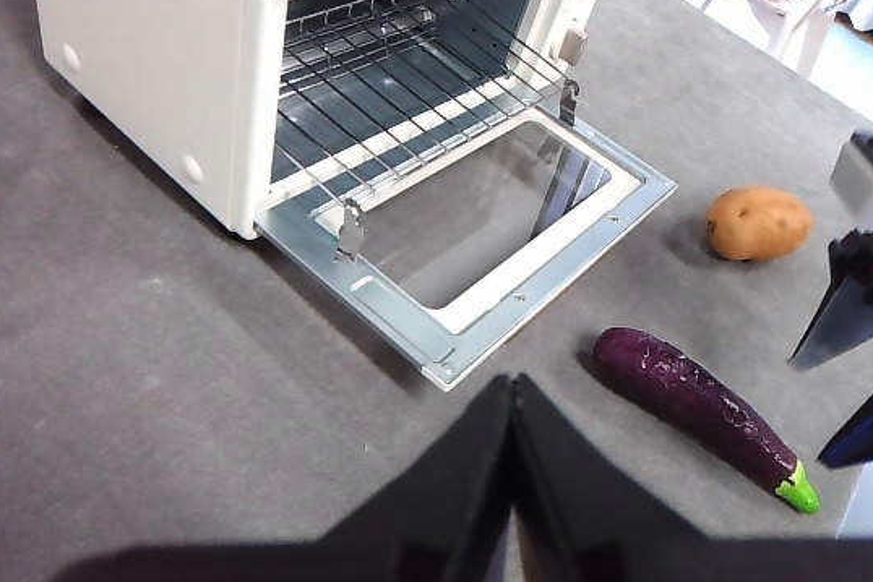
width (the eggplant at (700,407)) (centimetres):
4.1
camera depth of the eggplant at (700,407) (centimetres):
47.0
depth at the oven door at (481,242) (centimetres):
55.5
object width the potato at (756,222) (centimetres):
6.3
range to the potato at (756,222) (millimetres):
594
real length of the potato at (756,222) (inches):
3.5
